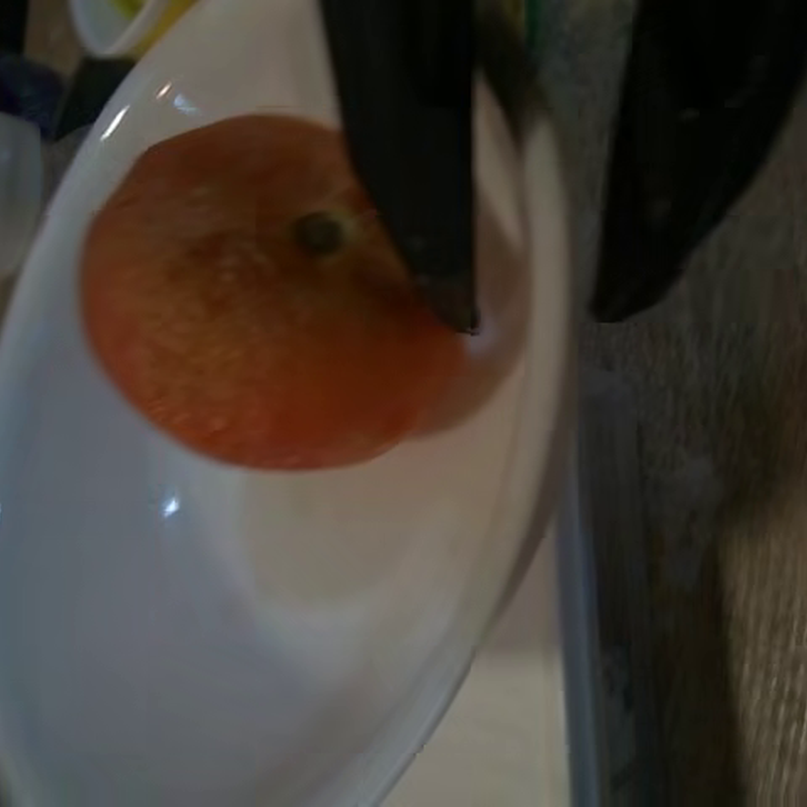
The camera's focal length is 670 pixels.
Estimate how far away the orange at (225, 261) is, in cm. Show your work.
Actual size ~ 5.8 cm
Endpoints: (155, 144), (347, 463)
Size in the image = sqrt((347 - 155)**2 + (463 - 144)**2) = 372 px
Distance = focal length * actual size / size in the image = 670 * 5.8 / 372 = 10.4 cm
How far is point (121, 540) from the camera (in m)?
0.18
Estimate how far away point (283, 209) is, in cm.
9.9
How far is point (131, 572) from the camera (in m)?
0.18
